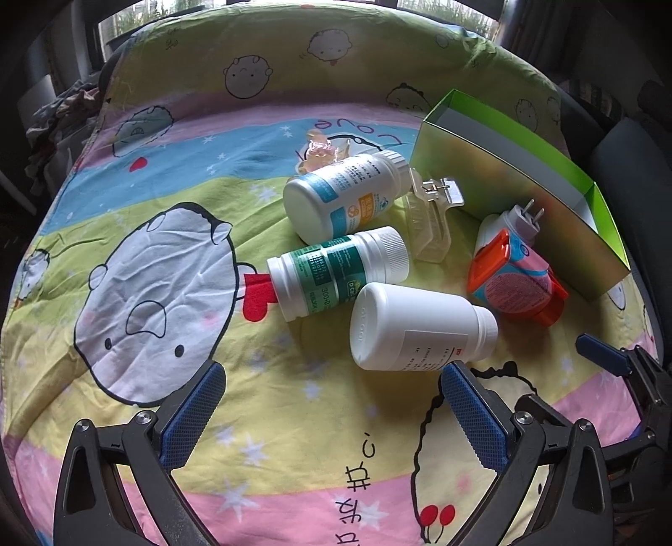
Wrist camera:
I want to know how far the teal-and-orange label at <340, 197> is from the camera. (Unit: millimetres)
156 millimetres.

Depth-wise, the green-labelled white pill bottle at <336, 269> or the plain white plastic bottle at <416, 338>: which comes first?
The plain white plastic bottle.

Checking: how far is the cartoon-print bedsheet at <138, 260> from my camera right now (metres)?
0.158 metres.

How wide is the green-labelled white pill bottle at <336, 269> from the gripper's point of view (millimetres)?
36 millimetres.

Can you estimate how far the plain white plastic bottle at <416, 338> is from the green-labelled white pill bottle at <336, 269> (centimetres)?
5.6 centimetres.

